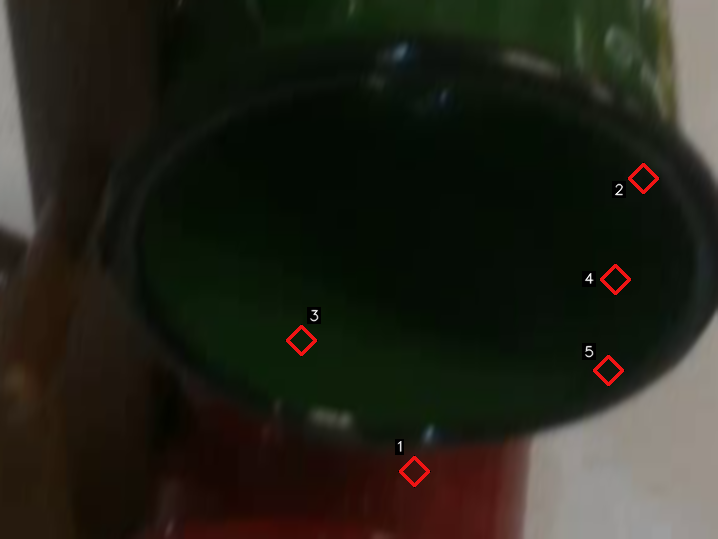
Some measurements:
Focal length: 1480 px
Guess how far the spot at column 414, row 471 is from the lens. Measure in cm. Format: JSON {"answer_cm": 27.8}
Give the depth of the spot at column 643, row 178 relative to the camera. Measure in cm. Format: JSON {"answer_cm": 19.8}
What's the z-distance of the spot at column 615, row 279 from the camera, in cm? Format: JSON {"answer_cm": 22.6}
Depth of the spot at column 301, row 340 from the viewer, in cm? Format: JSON {"answer_cm": 23.2}
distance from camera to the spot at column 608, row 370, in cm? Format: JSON {"answer_cm": 22.2}
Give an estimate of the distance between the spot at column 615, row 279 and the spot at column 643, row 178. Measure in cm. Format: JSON {"answer_cm": 3.1}
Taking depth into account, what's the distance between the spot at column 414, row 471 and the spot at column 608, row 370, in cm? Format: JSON {"answer_cm": 6.6}
